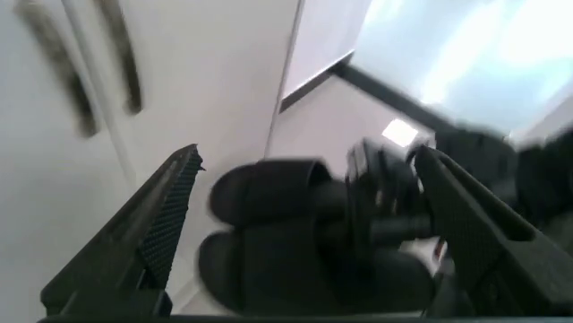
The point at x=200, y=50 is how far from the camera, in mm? 284 mm from the camera.
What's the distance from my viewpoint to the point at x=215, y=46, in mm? Its depth is about 300 mm.
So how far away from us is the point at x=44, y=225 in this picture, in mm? I'd estimate 209 mm.
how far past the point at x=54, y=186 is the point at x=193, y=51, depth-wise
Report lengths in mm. Close to 72 mm.
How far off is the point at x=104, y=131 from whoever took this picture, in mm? It's 226 mm away.
